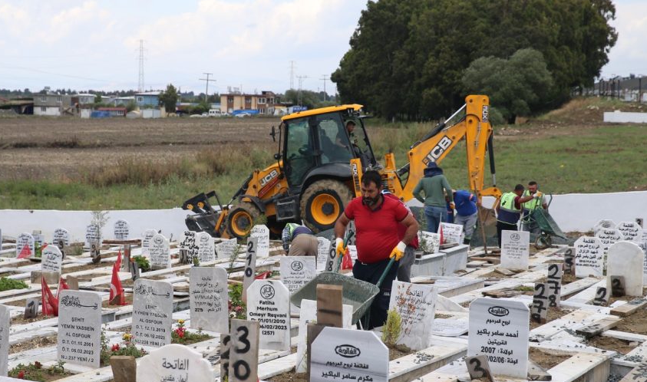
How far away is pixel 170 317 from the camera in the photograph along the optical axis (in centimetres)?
836

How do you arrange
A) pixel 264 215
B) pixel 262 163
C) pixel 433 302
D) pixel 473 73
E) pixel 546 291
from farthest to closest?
1. pixel 473 73
2. pixel 262 163
3. pixel 264 215
4. pixel 546 291
5. pixel 433 302

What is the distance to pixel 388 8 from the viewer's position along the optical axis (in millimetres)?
62383

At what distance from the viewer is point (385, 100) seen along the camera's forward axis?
59.5 meters

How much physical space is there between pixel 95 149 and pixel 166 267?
3231 cm

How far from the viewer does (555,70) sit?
55.5 metres

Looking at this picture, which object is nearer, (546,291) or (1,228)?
(546,291)

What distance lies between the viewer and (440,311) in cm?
1058

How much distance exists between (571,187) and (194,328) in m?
16.3

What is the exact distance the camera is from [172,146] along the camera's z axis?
47.9m

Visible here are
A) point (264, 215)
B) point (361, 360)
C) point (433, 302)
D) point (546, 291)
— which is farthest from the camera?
point (264, 215)

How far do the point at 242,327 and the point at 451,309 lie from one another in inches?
226

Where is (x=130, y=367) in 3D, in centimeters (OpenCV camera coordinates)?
(-113, 103, 540)

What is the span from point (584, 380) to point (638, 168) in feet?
68.7

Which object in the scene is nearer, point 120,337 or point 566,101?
point 120,337

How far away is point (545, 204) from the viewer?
17840 millimetres

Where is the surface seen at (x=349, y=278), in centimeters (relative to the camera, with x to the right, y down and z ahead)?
(24, 79, 845)

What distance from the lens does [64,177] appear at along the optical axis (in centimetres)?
2718

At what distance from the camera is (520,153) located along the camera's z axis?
3263cm

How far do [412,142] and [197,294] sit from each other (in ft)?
80.5

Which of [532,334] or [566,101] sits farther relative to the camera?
[566,101]

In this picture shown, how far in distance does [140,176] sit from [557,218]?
498 inches

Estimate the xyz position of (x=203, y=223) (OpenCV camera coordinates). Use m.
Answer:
(-2.39, 0.65, 18.45)
